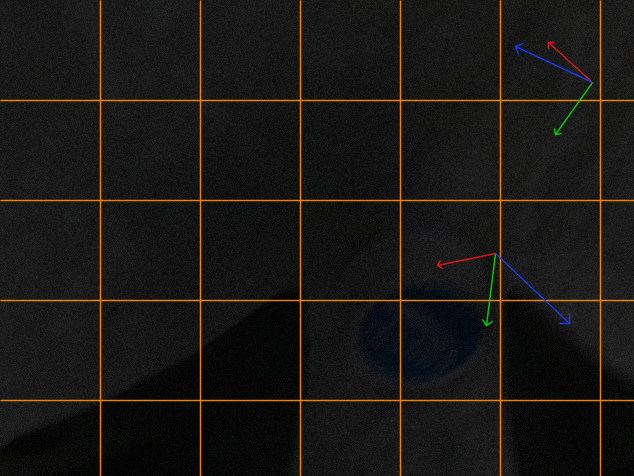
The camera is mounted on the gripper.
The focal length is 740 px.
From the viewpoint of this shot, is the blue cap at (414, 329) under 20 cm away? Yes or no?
yes
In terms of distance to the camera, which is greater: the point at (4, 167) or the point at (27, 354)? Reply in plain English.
The point at (27, 354) is the more distant one.
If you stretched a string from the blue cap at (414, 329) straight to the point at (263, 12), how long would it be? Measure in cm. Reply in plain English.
Roughly 6.4 cm in a straight line.
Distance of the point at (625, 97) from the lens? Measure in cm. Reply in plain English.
Depth: 13.0 cm.
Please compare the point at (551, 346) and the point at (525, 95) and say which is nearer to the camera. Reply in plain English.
The point at (551, 346).
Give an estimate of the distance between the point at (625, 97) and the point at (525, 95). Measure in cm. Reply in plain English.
It's about 1.9 cm.
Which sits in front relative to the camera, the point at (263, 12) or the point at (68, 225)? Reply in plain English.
The point at (263, 12) is nearer the lens.
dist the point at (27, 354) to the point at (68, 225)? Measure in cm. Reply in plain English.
3.6 cm
